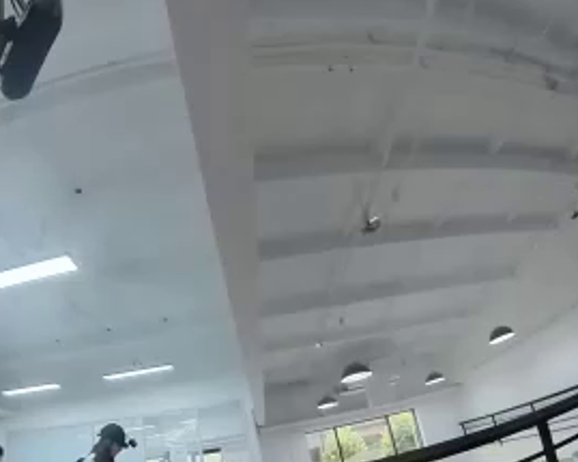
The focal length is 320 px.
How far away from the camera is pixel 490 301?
7144 millimetres

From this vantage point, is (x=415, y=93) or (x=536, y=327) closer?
(x=415, y=93)

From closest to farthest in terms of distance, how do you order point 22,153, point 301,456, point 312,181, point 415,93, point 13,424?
point 22,153 < point 415,93 < point 312,181 < point 13,424 < point 301,456

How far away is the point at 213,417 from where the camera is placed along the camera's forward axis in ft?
19.123

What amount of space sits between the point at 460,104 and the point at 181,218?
10.557 ft

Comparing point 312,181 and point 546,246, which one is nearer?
point 312,181

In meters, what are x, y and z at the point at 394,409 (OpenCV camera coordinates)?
(2.894, 4.502, 7.448)

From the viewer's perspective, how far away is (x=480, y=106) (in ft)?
10.843

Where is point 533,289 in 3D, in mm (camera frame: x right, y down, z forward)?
(5227, 905, 6089)

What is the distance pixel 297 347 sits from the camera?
22.735ft

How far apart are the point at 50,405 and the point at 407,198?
7634 millimetres

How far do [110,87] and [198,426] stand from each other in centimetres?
604.6

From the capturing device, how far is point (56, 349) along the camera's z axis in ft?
16.563

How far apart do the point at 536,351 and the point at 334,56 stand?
7.283 meters

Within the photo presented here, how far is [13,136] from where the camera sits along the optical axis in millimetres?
2347

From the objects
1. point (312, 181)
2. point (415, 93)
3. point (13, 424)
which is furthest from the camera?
point (13, 424)

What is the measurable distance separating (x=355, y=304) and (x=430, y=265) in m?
1.600

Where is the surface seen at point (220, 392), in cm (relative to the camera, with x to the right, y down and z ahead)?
(-148.0, 340.7, 624.1)

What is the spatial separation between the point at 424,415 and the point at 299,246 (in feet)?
20.600

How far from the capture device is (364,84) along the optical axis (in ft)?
9.610

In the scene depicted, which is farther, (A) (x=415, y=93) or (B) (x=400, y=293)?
(B) (x=400, y=293)

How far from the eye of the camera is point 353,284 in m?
5.886

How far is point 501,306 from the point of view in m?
6.842
